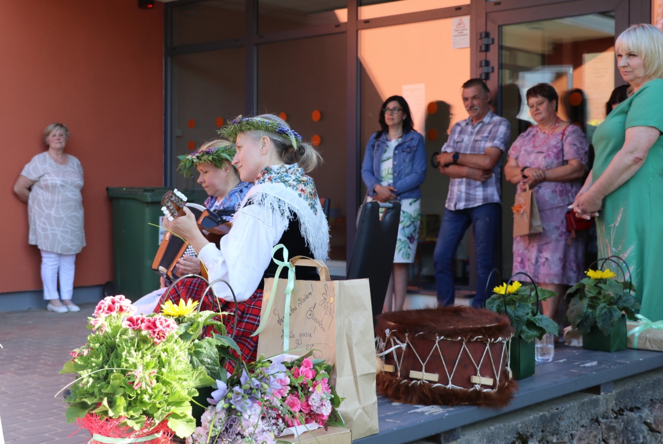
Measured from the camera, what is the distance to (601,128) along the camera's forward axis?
421cm

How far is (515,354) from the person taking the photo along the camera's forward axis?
9.98 ft

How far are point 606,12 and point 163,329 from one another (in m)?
4.58

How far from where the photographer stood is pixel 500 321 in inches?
107

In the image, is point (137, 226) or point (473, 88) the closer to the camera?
point (473, 88)

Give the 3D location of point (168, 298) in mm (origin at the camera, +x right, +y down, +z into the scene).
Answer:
(-653, 308, 2844)

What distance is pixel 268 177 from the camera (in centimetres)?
277

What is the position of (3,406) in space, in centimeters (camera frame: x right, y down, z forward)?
(-168, 94, 362)

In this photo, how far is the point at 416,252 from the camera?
20.2ft

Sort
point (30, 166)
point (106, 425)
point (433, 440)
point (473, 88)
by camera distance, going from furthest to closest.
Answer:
point (30, 166)
point (473, 88)
point (433, 440)
point (106, 425)

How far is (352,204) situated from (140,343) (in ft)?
16.3

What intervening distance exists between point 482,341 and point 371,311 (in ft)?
2.20

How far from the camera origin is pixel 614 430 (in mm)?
3381

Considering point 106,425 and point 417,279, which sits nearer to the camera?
point 106,425

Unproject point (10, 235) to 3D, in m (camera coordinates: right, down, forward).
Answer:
(-3.13, 0.14, 6.92)

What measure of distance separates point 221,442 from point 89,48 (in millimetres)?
6550

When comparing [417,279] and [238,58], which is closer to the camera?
[417,279]

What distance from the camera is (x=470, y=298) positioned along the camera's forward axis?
5812 mm

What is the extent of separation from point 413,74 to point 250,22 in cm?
205

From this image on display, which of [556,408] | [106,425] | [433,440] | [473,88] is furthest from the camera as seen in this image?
[473,88]

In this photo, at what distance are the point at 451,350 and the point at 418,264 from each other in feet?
11.7

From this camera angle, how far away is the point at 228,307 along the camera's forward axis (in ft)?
8.62

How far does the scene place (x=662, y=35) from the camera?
405cm
